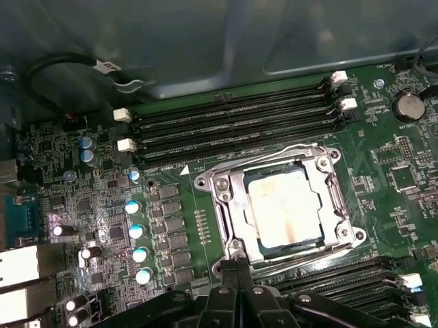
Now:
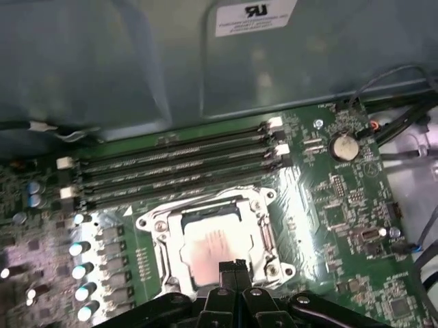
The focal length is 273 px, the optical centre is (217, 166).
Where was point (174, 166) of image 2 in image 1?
[232, 123]
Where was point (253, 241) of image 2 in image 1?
[321, 201]
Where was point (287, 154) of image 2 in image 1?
[352, 110]
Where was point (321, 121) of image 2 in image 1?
[382, 80]
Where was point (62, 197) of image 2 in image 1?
[120, 148]
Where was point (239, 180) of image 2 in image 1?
[300, 140]
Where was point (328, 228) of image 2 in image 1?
[398, 190]
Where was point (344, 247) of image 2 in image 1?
[416, 211]
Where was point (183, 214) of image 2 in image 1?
[244, 173]
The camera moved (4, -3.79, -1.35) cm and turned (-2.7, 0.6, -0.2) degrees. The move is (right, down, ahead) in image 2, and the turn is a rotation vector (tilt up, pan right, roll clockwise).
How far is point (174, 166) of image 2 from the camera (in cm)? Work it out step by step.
Match in image 1: (232, 123)
Lens distortion: small
Without the rotation = (232, 123) rotated by (2.7, -0.6, 0.2) degrees = (229, 110)
Disparity in y = 110 - 166 = -56 px
Pixels from centre = 110 - 166 = -56 px
Depth = (focal length * move down - pixels from centre * move ahead) / disparity = (273 * (-3.79) - (-56) * (-1.35)) / (-56) = (-1034.67 - 75.6) / (-56) = -1110.27 / (-56) = 19.8 cm
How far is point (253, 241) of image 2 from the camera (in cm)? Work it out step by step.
Match in image 1: (321, 201)
Lens distortion: small
Without the rotation = (321, 201) rotated by (2.7, -0.6, 0.2) degrees = (317, 188)
Disparity in x = 317 - 253 = 64 px
Pixels from centre = 317 - 217 = 100 px
Depth = (focal length * move right - pixels from centre * move ahead) / disparity = (273 * 4 - 100 * (-1.35)) / 64 = (1092 - (-135)) / 64 = 1227 / 64 = 19.2 cm
